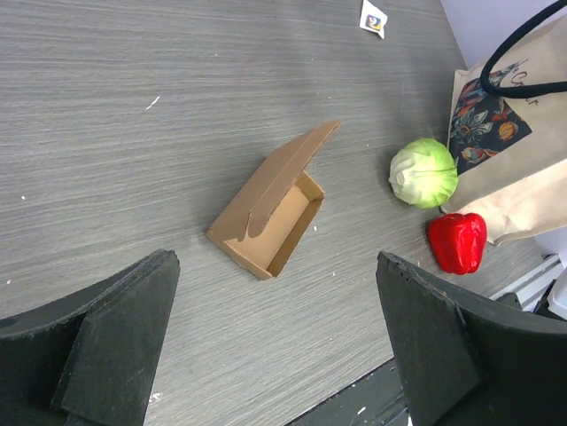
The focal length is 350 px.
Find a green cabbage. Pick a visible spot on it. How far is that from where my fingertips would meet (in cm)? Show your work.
Where the fingertips would meet: at (276, 257), depth ≈ 14.9 cm
Green cabbage: at (423, 177), depth ≈ 46.8 cm
Ahead = object depth − fingertip depth = 46.8 − 14.9 = 31.9 cm
Right of the fingertips ≈ 19.1 cm
Down from the fingertips ≈ -6.8 cm
Distance = √(ahead² + right² + down²) = √(31.9² + 19.1² + (-6.8)²) = 37.8 cm
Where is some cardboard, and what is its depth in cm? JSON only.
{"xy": [264, 221], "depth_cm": 27.2}
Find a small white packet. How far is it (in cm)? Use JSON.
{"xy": [373, 18], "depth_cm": 61.2}
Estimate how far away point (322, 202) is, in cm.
46.0
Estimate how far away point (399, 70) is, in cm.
61.7
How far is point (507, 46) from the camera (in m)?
0.53
